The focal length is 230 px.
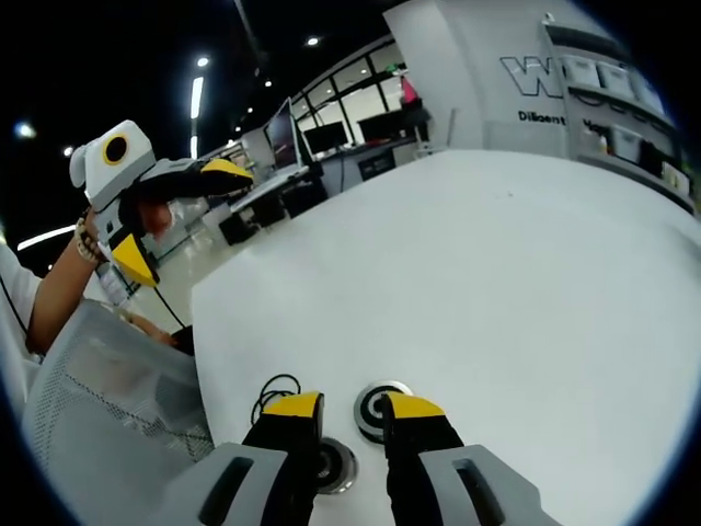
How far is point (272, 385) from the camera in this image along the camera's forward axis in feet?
0.628

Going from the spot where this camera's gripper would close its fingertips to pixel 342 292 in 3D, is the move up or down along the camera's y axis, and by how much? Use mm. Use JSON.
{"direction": "up", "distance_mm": 46}

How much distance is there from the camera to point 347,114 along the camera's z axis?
3.226 m

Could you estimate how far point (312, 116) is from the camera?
364.1 centimetres

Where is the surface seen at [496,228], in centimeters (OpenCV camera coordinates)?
(21.0, -7.4, 28.7)

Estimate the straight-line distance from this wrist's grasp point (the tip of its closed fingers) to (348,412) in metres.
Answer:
0.048

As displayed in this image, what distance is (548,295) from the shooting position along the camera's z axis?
168mm

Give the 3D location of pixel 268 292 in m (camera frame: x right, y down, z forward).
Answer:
(-0.126, 0.020, 0.330)

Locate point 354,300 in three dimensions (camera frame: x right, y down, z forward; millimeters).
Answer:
(1, 25, 257)

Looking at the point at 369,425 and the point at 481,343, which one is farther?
the point at 481,343

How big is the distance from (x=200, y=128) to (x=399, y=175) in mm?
4524

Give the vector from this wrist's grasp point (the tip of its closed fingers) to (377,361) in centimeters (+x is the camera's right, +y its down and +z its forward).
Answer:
(1.6, 0.7, 5.9)

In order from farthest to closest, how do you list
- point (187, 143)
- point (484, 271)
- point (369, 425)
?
1. point (187, 143)
2. point (484, 271)
3. point (369, 425)

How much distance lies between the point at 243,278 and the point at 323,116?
14.296ft

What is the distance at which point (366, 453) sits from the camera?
0.403ft

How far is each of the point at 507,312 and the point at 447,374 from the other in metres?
0.083

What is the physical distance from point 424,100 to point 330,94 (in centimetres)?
231.1

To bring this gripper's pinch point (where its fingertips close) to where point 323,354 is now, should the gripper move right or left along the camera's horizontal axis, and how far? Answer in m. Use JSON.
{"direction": "left", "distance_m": 0.032}

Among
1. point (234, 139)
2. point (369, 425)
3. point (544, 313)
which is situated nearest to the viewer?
point (369, 425)

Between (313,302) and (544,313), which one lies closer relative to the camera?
(544,313)

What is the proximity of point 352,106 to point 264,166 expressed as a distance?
7.511 ft

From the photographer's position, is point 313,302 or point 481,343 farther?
point 313,302

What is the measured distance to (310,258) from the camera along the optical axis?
0.380 meters

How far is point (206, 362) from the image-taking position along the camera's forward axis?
0.793 feet

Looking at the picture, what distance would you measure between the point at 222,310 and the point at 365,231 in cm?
27.7

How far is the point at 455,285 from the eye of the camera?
226 mm

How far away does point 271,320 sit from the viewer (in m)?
0.274
